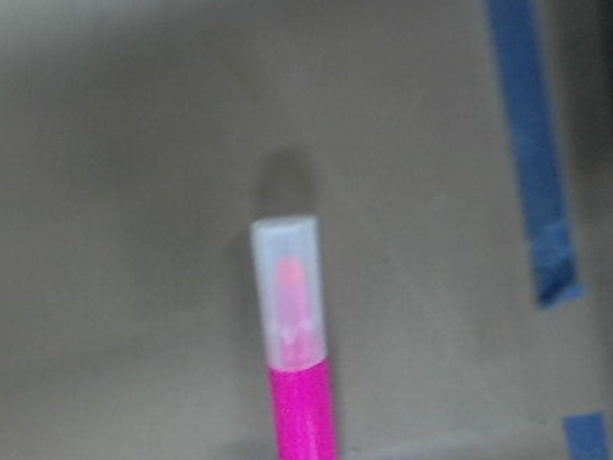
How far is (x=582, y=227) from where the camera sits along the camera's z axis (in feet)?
0.577

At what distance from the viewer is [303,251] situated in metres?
0.178

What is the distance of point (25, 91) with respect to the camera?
0.554ft

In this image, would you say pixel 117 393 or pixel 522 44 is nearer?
pixel 522 44

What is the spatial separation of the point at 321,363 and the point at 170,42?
96 mm

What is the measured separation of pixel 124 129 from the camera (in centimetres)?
17.1

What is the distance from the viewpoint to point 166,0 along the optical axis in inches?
6.48

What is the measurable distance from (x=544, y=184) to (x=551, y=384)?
5.8 cm

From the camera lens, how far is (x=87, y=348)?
0.184 metres

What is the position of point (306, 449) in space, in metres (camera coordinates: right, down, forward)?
(0.000, 0.065, 0.189)

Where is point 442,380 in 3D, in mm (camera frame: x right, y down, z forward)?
(39, 43, 186)

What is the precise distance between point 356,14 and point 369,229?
55 millimetres

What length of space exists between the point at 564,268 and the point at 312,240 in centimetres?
6.8

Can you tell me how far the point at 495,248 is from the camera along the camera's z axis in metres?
0.177

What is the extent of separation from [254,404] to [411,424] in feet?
0.153

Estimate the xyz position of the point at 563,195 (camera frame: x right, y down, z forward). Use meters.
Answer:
(0.067, -0.009, 0.175)

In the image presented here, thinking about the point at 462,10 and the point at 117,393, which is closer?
the point at 462,10

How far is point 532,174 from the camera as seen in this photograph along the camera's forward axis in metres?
0.175

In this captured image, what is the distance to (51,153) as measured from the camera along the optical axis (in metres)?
0.172
